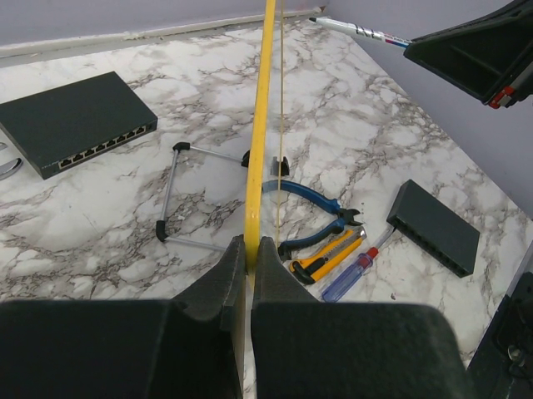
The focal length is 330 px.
The screwdriver at (348, 278) is the goal: which vertical direction on screen gets the marker at (358, 32) there? down
To widen the gripper's gap from the yellow utility knife at (310, 269), is a move to the left or to the right needed? left
If we moved the screwdriver at (348, 278) instead of the camera, which way sideways would it need to go to be horizontally centred in the photo? left
Lateral avoidance of the marker at (358, 32): which direction should the gripper move? left
Direction in the image for moving the yellow utility knife at (310, 269) to the marker at (358, 32)? Answer up or down. up
The screwdriver at (348, 278) is fixed. To meet it, should the marker at (358, 32) go farther from the camera or closer to the camera? Reply with one of those two words. farther
Would the fingertips overshoot the yellow utility knife at (310, 269) if the gripper advanced 8.1 cm? Reply YES or NO. NO
